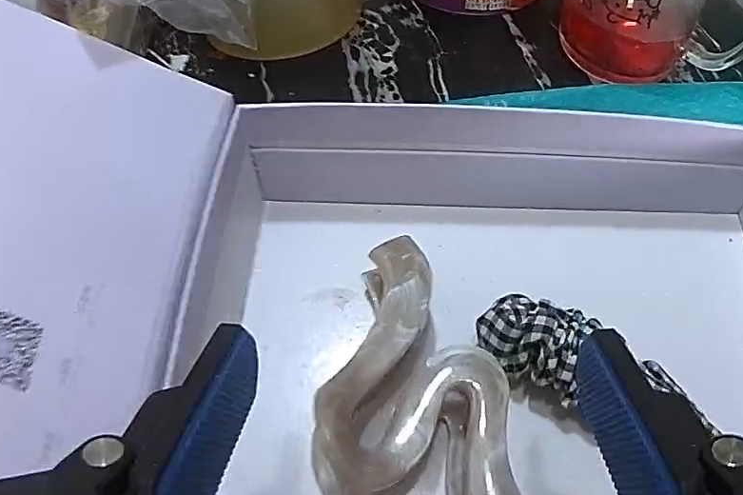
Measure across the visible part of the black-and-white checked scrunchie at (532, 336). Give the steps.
Real size ≈ 2.8 cm
Edges: (517, 381), (547, 302)
Size in the image = √((547 − 517)² + (381 − 302)²) = 85 px
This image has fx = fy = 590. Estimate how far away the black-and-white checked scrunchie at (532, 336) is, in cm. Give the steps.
Depth = focal length × real size ÷ size in the image = 590 × 2.8 ÷ 85 = 19.4 cm
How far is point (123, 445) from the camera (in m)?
0.074
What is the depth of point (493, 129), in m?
0.207
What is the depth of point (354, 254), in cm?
22.5
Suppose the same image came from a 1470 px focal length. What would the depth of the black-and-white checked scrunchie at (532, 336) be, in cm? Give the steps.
Depth = focal length × real size ÷ size in the image = 1470 × 2.8 ÷ 85 = 48.4 cm
